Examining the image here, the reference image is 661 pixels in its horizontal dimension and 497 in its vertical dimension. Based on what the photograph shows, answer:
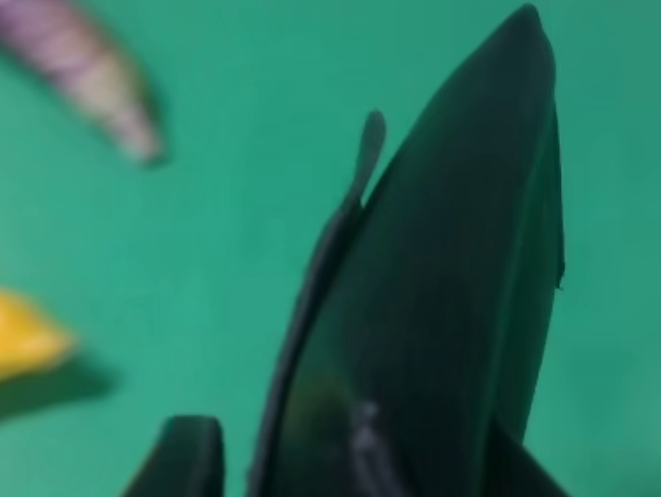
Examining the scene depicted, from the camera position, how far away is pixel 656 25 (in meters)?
0.401

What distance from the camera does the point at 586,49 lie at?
1.314 feet

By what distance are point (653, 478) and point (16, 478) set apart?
0.666 feet

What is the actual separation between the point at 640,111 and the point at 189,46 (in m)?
0.177

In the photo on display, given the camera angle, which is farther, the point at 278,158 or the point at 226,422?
the point at 278,158

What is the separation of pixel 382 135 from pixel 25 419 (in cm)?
15.9

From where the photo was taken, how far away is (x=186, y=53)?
424 millimetres

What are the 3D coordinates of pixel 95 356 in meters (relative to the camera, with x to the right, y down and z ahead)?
(-0.083, 0.038, 0.369)

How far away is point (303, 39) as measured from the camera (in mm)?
420

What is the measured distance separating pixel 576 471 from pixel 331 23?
0.196 metres

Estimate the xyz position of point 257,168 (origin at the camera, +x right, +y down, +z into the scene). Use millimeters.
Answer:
(-27, -30, 396)

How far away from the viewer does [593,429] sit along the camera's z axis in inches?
13.34

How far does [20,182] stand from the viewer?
1.332 feet

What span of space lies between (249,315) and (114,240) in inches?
2.43

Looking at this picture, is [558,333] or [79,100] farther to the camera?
[79,100]

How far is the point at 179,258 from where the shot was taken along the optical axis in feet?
1.256

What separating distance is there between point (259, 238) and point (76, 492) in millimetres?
107

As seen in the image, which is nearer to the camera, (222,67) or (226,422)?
(226,422)

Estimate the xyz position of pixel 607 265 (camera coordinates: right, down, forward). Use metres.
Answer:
(0.093, 0.005, 0.362)

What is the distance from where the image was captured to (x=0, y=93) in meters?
0.426

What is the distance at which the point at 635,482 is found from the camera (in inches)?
13.02
